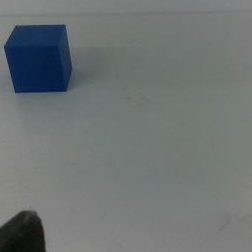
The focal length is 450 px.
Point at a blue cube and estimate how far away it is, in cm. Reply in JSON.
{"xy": [39, 58], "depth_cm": 43.4}
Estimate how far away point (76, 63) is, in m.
0.513
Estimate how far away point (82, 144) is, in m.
0.392
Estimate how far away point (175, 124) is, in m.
0.413
